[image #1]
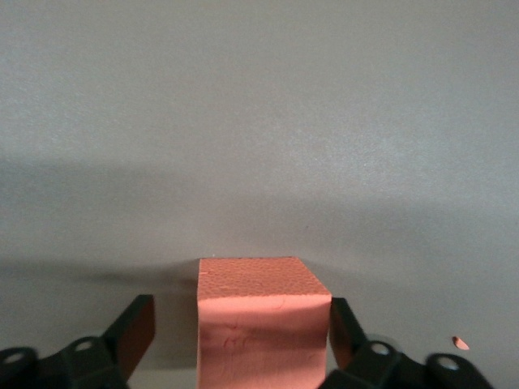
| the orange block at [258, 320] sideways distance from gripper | 0.9 cm to the right. |
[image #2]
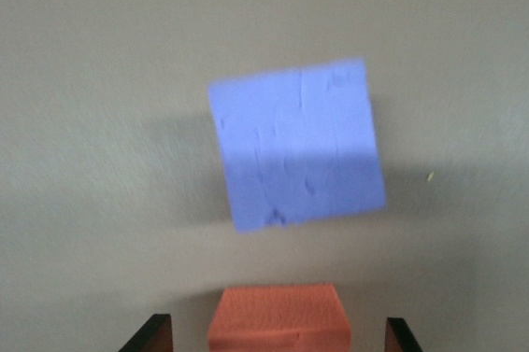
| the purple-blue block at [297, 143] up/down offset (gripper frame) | 8.6 cm up. |
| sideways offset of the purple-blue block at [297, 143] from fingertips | 0.9 cm to the right. |
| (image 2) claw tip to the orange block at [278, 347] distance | 1.6 cm. |
